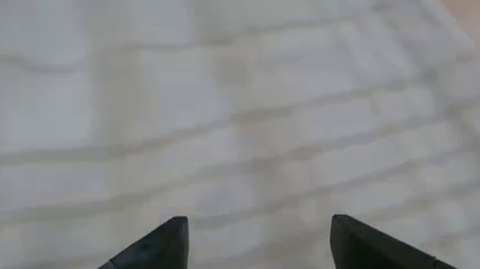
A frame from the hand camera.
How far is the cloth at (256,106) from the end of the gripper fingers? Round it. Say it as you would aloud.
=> Nine centimetres.
